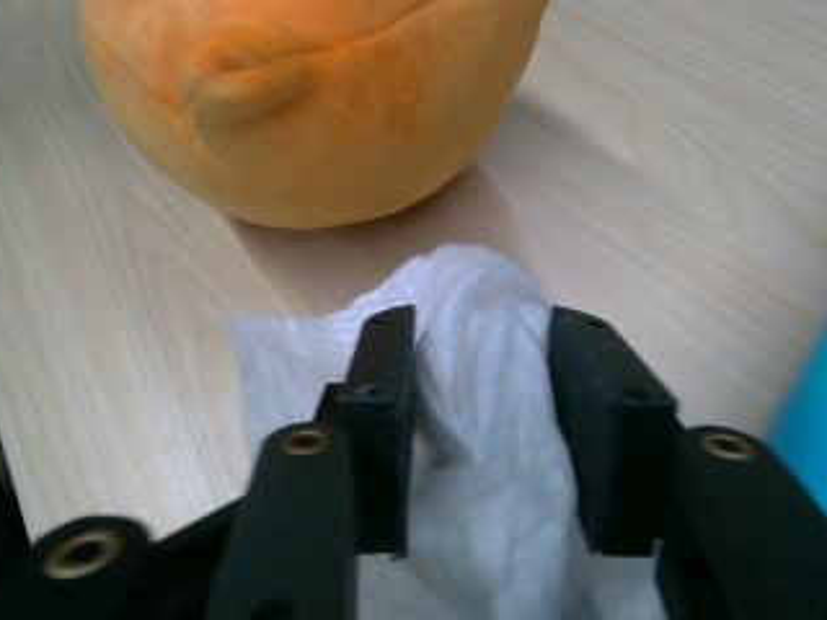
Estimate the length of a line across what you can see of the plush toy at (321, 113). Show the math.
Actual size ≈ 10.5 cm
Opposite edges: (115, 113), (500, 113)
Size in pixels = 500 - 115 = 385 px
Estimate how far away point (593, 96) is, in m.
0.233
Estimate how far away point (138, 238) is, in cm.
21.7
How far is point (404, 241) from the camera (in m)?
0.202
